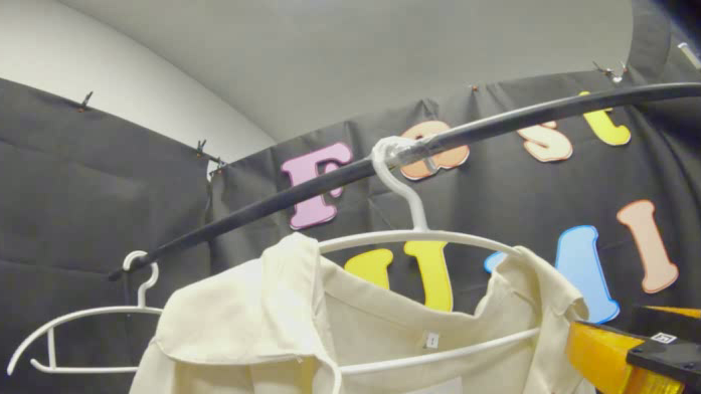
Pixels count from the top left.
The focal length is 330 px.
### Measure how far point (30, 340) and point (197, 57) are from each other. [metres] Round it. Just the number.
3.2

### Tell me the distance between point (247, 178) and point (171, 291). [metres] Round it. Just the number.
0.7

### So how far is point (273, 330) from point (288, 146)? [metres] Round it. Just the number.
1.4

### From this vantage point, how far off is point (30, 340)? [metres] Round it. Just the number.
0.2

